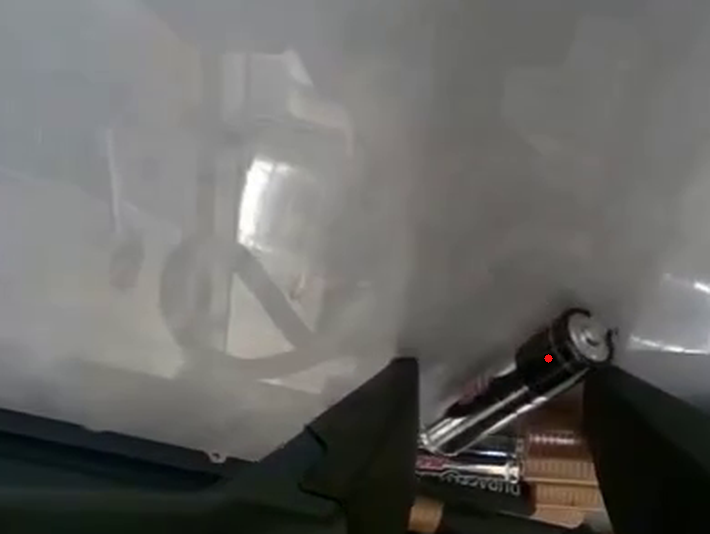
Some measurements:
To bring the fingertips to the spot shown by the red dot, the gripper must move 0.9 centimeters to the right, 1.1 centimeters up and 1.0 centimeters back.
